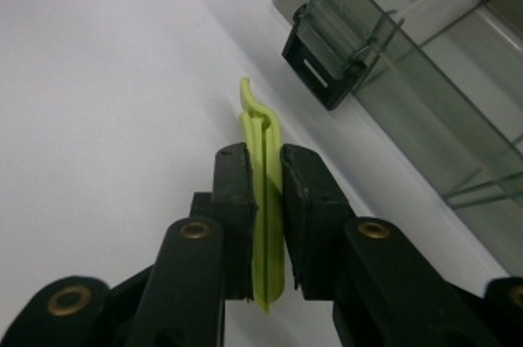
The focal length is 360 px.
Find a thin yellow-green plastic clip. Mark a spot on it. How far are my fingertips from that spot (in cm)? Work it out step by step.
Where the fingertips would meet: at (262, 174), depth ≈ 11.2 cm
Thin yellow-green plastic clip: at (257, 118), depth ≈ 9.1 cm
Forward = object depth - fingertip depth = 9.1 - 11.2 = -2.1 cm
Right of the fingertips ≈ -0.3 cm
Down from the fingertips ≈ -1.5 cm
Total distance = √(forward² + right² + down²) = √((-2.1)² + (-0.3)² + (-1.5)²) = 2.6 cm
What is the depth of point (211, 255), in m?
0.061
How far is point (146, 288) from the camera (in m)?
0.054
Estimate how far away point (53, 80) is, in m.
0.134
